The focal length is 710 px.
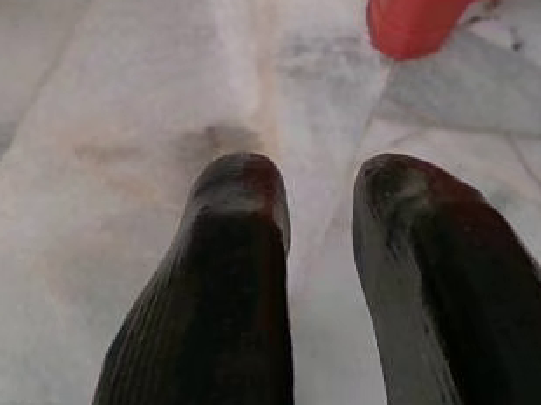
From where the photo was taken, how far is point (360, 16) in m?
0.721

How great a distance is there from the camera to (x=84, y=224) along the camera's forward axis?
2.273 ft

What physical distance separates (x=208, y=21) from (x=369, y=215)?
662 millimetres

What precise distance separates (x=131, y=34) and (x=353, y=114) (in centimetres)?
24.6

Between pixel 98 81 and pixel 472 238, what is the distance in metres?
0.686

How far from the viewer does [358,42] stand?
2.352ft

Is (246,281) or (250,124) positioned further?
(250,124)

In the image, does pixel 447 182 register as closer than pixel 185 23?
Yes

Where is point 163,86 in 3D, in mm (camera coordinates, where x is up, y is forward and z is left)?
(120, 714, 111)

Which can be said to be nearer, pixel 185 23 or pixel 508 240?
pixel 508 240

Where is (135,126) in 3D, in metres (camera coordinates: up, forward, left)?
(0.077, 0.708, 0.138)

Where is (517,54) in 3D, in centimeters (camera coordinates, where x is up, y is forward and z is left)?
(14.9, 71.6, -24.8)

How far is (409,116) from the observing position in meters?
0.707

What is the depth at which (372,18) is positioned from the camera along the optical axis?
693mm

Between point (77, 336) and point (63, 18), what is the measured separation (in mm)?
331

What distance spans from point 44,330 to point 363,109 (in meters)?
0.380

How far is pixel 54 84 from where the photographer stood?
2.352 ft

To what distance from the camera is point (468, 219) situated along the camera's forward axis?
0.076 metres

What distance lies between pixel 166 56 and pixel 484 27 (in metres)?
0.327

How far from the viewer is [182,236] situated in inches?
2.99

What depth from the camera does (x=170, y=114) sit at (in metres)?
0.709
